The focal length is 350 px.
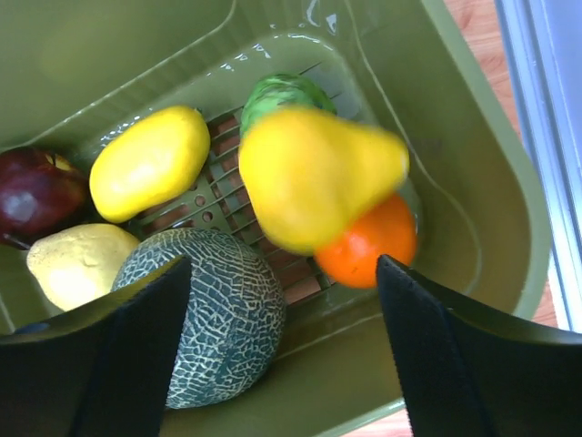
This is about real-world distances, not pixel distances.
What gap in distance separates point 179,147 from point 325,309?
0.173 m

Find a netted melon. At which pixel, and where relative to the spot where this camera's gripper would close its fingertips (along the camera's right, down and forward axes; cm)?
[214, 319], offset (-4.0, 3.7, 4.8)

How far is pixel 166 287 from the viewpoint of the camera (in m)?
0.120

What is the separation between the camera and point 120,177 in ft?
0.892

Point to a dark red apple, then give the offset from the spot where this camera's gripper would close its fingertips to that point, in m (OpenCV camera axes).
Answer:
[36,195], offset (-0.192, -0.037, 0.120)

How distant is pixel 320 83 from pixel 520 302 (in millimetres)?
222

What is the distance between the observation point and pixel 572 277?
0.969 feet

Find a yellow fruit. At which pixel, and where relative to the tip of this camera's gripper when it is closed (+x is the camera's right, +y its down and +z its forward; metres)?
(150, 163), offset (-0.103, -0.061, 0.119)

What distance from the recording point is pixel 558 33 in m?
0.296

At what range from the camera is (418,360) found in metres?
0.104

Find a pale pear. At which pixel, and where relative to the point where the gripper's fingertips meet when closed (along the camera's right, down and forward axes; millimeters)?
(77, 264), offset (-154, 15, 109)

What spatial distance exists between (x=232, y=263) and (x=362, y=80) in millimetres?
179

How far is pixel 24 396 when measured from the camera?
57mm

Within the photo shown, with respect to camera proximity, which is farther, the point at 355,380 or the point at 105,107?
the point at 105,107

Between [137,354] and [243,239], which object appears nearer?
[137,354]

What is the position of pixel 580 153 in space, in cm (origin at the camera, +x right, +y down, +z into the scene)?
(25.0, -5.4, 29.6)

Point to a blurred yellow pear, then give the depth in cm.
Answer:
[309, 177], 17.9 cm

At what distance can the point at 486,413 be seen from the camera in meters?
0.070

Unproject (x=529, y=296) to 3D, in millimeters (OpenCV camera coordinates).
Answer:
(103, 34, 148)

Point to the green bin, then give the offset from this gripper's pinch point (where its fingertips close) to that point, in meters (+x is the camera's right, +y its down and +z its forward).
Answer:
(473,137), offset (0.089, -0.058, 0.017)

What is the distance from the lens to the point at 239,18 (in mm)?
270

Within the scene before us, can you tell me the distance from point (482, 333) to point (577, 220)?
1.005 feet

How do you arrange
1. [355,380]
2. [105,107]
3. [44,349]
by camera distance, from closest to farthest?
[44,349]
[355,380]
[105,107]
